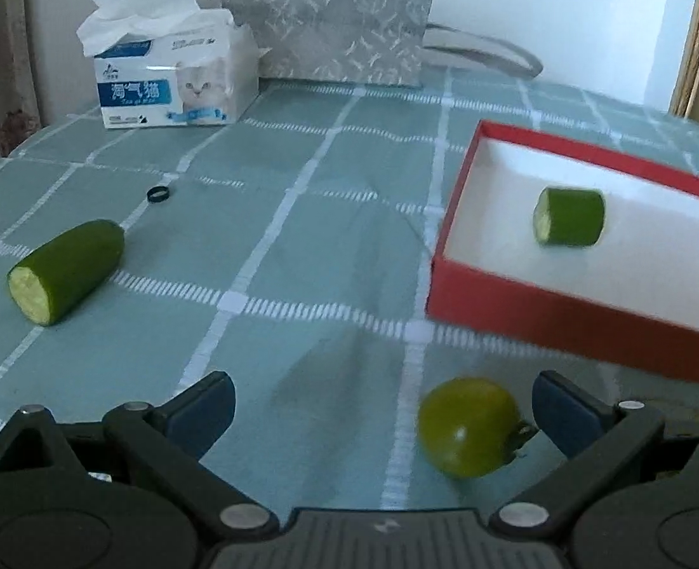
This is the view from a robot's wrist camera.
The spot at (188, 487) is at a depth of 7 cm.
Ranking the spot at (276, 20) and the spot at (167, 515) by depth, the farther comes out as the spot at (276, 20).
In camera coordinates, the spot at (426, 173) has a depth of 32 cm.
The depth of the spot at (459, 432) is 14 cm.
